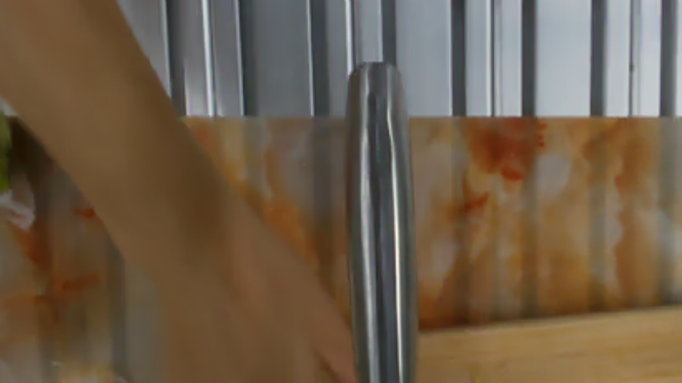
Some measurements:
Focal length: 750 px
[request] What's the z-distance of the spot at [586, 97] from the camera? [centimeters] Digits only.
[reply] 43.1
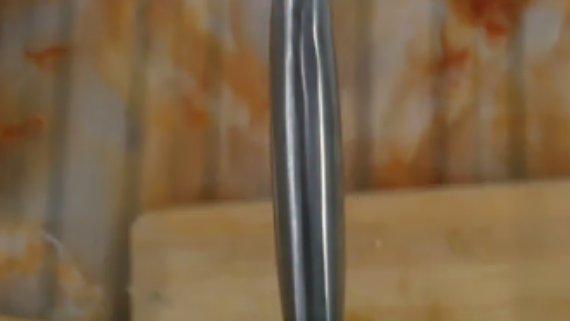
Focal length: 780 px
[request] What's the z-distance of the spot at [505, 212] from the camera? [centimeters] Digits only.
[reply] 38.5
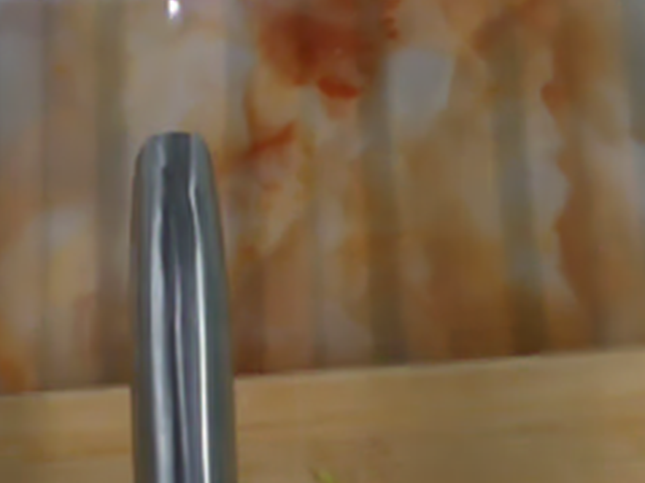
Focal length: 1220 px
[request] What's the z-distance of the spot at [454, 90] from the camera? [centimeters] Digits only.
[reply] 38.1
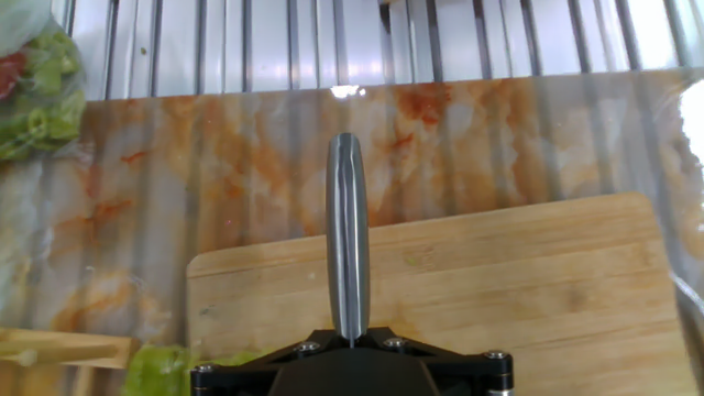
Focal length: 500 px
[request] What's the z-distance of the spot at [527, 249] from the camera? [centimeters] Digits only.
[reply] 35.6
